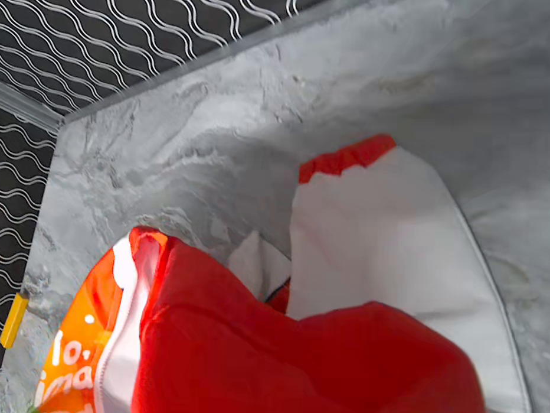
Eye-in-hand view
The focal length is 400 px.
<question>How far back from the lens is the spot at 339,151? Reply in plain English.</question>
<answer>The spot at 339,151 has a depth from the camera of 407 mm.</answer>
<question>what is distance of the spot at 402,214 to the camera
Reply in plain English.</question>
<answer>In camera coordinates, the spot at 402,214 has a depth of 361 mm.</answer>
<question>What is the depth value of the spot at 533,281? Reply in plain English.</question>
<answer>The distance between the lens and the spot at 533,281 is 317 mm.</answer>
